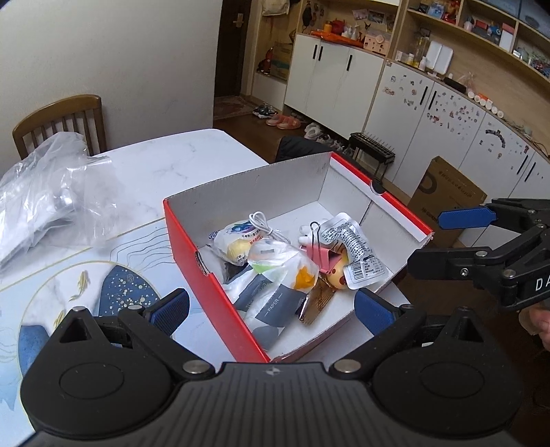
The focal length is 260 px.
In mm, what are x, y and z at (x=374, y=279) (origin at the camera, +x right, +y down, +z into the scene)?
(131, 63, 314)

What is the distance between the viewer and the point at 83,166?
0.267m

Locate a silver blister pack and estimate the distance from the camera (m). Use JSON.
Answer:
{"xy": [354, 248], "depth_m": 0.321}

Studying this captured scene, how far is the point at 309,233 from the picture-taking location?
1.236 ft

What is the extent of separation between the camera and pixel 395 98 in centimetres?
154.5

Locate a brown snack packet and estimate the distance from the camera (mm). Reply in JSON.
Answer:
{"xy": [316, 303], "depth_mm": 313}

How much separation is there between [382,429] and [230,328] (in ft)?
0.650

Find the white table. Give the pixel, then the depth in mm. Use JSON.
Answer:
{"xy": [179, 161], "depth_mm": 514}

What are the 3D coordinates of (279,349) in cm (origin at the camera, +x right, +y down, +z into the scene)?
(0.8, 13.9, 28.0)

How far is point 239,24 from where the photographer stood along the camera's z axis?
7.307 ft

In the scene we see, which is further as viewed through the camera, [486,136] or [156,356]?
[486,136]

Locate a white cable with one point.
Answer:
(264, 224)

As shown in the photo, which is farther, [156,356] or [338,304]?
[338,304]

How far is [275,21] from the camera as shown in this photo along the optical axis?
7.259 ft

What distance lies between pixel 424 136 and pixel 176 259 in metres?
1.794

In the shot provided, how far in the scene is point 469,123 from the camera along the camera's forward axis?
3.887 feet

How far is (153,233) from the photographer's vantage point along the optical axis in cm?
37.1

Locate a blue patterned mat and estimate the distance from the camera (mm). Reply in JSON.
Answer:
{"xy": [69, 275], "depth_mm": 289}

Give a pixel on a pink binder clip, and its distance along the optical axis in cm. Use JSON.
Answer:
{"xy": [319, 250], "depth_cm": 33.9}

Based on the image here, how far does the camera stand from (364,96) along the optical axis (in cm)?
173.9

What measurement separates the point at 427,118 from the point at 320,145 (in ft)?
4.549

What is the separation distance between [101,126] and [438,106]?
6.349ft

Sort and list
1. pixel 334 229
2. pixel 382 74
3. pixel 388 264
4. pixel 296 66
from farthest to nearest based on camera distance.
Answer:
pixel 296 66, pixel 382 74, pixel 388 264, pixel 334 229
